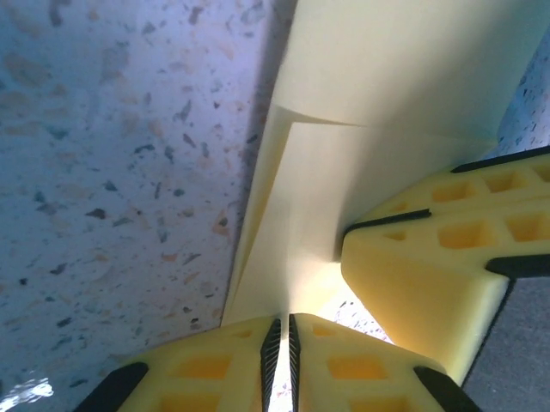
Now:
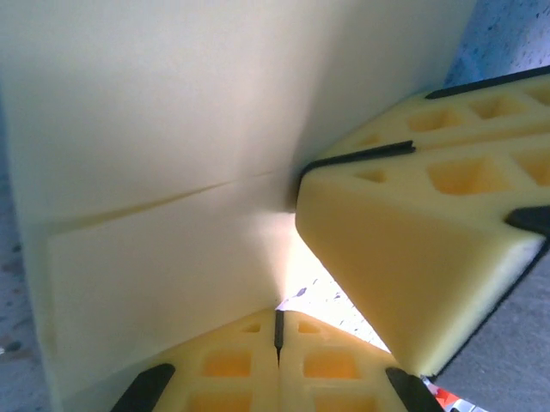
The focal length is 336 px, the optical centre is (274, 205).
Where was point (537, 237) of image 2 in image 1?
moved
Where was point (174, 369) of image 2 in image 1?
on the gripper
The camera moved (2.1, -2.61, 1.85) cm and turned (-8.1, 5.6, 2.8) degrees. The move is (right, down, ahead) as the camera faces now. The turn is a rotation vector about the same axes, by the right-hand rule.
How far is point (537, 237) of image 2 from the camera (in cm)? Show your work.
In image 1: it moved, so can't triangulate
Depth by eye ≈ 3.9 cm
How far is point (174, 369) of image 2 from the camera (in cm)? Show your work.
In image 1: it moves with the camera, so can't triangulate
Depth by eye ≈ 6.1 cm
